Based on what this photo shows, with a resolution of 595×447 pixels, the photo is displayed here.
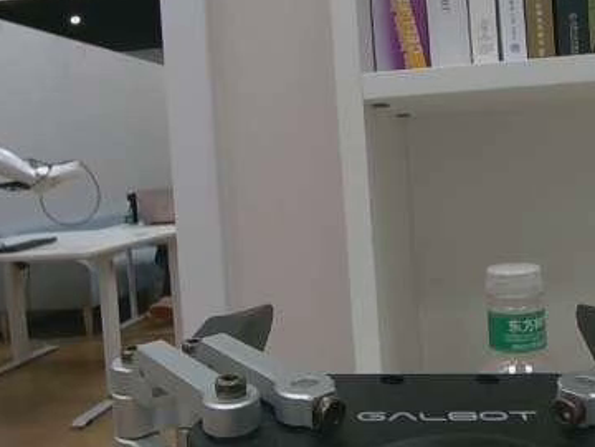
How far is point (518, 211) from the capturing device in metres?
0.638

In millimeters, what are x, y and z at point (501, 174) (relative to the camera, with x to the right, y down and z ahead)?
(207, -49, 639)

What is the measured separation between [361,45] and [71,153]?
4.620m

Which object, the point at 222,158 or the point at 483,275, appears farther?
the point at 222,158

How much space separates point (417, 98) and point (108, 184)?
16.326ft

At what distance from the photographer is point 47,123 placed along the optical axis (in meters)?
4.663

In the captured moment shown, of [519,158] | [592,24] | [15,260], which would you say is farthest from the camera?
[15,260]

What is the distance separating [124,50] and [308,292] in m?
6.447

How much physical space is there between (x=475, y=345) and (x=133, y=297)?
3951mm

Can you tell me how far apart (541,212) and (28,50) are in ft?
14.973

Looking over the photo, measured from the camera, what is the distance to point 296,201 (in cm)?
71.2

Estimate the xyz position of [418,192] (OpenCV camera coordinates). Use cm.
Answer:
(12.6, -3.2, 66.4)

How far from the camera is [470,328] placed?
666mm

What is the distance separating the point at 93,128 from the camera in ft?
16.669

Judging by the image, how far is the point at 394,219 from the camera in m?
0.549

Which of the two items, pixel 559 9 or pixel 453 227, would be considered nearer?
pixel 559 9

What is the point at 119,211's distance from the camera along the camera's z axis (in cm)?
527.6

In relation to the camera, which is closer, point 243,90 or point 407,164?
point 407,164

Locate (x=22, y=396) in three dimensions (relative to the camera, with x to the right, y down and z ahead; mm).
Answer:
(-1263, 795, 3307)

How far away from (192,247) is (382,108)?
316 mm

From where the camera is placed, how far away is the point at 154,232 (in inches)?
143.96

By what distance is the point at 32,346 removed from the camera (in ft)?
13.080

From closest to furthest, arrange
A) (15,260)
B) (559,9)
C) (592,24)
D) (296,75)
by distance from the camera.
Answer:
(559,9) → (592,24) → (296,75) → (15,260)
